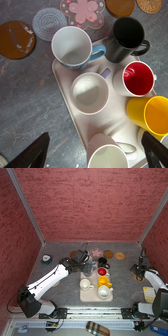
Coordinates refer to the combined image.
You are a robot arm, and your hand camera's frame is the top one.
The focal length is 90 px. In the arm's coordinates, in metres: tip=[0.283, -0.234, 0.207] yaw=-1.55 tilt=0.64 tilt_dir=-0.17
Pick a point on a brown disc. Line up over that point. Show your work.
Brown disc: pixel (14, 40)
Going straight down, the gripper lands at: (86, 111)
Error right in the picture ≈ -0.214 m
Error up in the picture ≈ 0.193 m
Picture right, in the arm's axes = (cos(yaw), sin(yaw)) = (cos(-1.55), sin(-1.55)) = (0.021, -1.000)
Picture up, in the arm's axes = (-sin(yaw), cos(yaw)) = (1.000, 0.021)
Move = error right × picture right + error up × picture up = -0.214 × (0.021, -1.000) + 0.193 × (1.000, 0.021) = (0.189, 0.218) m
New position = tip + move = (0.283, -0.234) + (0.189, 0.218) = (0.472, -0.016) m
Distance to move = √(0.189² + 0.218²) = 0.289 m
Lined up to begin with (within 0.02 m)? 0.289 ≥ 0.02, so no
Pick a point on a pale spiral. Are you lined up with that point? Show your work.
Pale spiral: pixel (49, 23)
Going straight down, the gripper lands at: (86, 111)
Error right in the picture ≈ -0.122 m
Error up in the picture ≈ 0.255 m
Picture right, in the arm's axes = (cos(yaw), sin(yaw)) = (cos(-1.55), sin(-1.55)) = (0.021, -1.000)
Picture up, in the arm's axes = (-sin(yaw), cos(yaw)) = (1.000, 0.021)
Move = error right × picture right + error up × picture up = -0.122 × (0.021, -1.000) + 0.255 × (1.000, 0.021) = (0.252, 0.127) m
New position = tip + move = (0.283, -0.234) + (0.252, 0.127) = (0.535, -0.107) m
Distance to move = √(0.252² + 0.127²) = 0.282 m
Lined up (within 0.02 m)? 0.282 ≥ 0.02, so no
